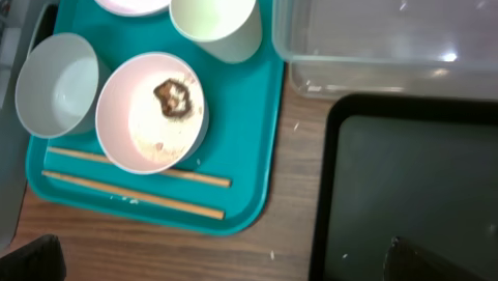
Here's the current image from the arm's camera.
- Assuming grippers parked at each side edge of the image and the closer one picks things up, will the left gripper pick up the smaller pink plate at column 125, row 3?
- Yes
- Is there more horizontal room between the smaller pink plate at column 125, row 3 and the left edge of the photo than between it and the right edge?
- No
